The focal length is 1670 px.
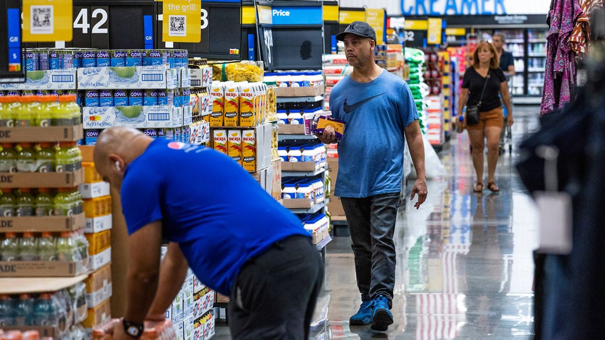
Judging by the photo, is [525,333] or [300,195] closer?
[525,333]

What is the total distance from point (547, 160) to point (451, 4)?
171 ft

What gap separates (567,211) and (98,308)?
8.55 feet

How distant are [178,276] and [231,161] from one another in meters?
0.48

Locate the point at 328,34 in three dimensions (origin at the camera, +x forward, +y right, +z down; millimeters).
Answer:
(22422, 345, -1820)

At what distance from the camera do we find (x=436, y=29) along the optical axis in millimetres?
40031

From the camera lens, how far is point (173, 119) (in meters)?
9.38

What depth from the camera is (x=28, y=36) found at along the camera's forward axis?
319 inches

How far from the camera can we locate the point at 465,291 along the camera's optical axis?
13305mm

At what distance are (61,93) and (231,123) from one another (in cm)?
228

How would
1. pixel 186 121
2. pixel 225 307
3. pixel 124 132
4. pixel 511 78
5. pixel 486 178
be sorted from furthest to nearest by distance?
1. pixel 511 78
2. pixel 486 178
3. pixel 225 307
4. pixel 186 121
5. pixel 124 132

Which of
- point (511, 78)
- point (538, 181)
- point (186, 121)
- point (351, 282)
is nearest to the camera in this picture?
point (538, 181)

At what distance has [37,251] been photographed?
6.60 metres

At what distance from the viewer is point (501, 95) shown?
74.8 feet

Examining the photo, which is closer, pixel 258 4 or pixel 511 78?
pixel 258 4

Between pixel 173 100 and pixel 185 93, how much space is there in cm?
34

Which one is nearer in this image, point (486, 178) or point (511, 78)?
point (486, 178)

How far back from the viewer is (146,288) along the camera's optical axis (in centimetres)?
580

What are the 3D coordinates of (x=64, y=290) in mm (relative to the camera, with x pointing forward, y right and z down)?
(6398, -908, 461)

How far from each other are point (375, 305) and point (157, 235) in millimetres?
5575

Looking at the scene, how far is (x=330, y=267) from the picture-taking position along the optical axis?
15.2m

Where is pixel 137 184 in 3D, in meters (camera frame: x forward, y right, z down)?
(5.62, -0.55, 0.05)

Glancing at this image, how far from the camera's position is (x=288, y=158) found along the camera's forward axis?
586 inches
